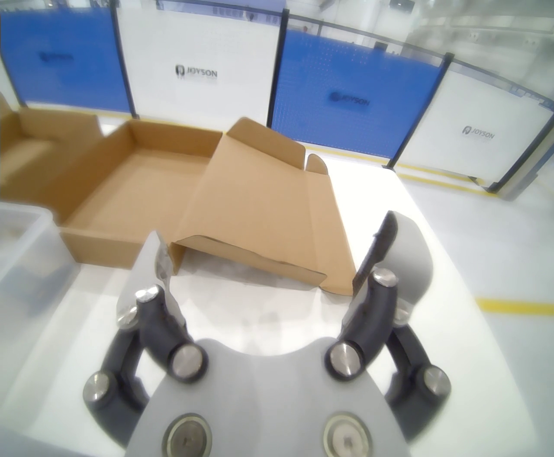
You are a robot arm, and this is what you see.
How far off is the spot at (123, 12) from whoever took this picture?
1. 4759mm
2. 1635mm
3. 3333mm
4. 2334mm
2
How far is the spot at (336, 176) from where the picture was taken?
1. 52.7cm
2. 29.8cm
1
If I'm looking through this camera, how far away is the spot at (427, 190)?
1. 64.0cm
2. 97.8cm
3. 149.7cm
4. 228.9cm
4
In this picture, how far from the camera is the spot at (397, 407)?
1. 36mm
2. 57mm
2
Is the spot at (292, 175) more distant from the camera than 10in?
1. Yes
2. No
1
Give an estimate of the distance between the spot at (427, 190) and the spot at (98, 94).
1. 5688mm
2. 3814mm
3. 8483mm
2
